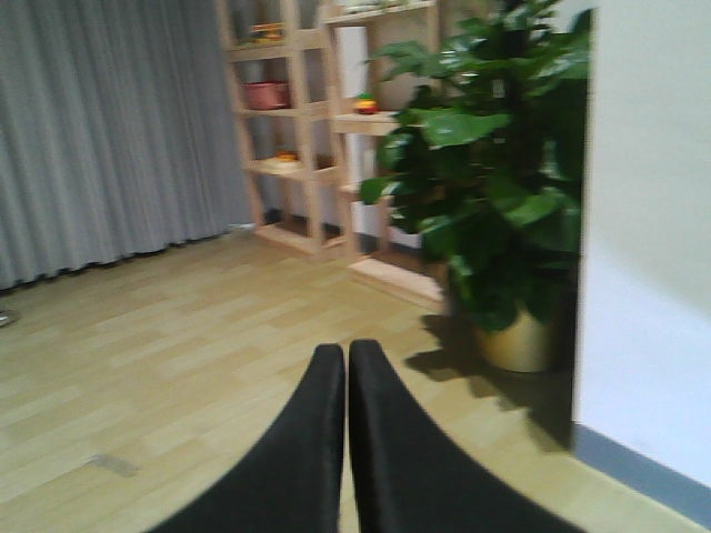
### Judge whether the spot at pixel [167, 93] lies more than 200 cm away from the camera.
Yes.

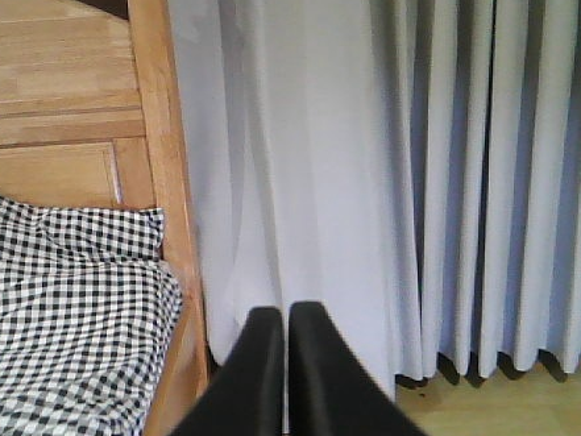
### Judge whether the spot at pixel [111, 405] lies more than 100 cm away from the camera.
No.

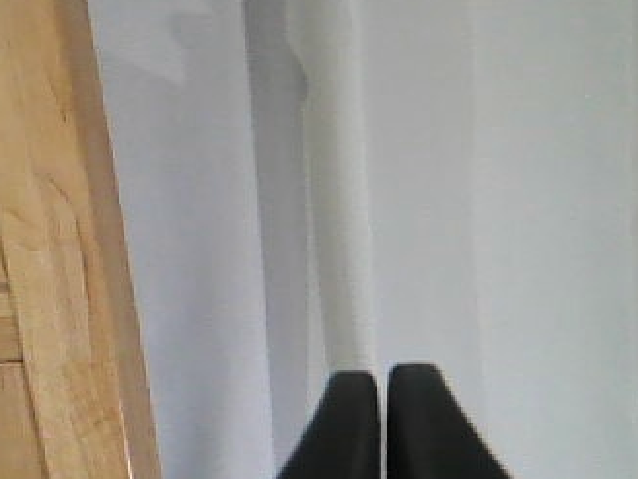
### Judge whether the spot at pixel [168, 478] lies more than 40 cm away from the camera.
Yes.

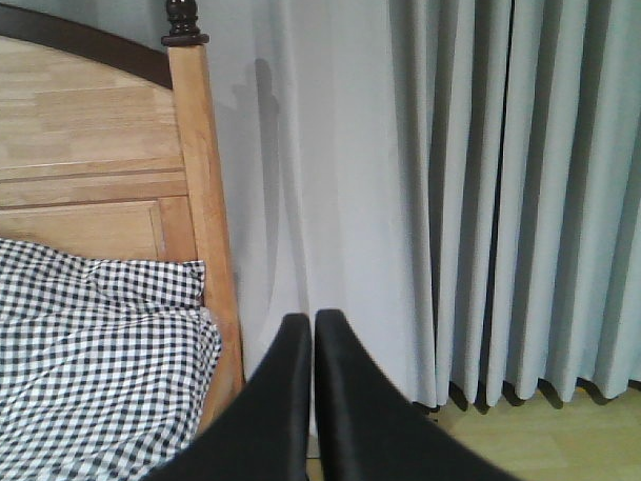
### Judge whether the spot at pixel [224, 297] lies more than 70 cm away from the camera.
Yes.

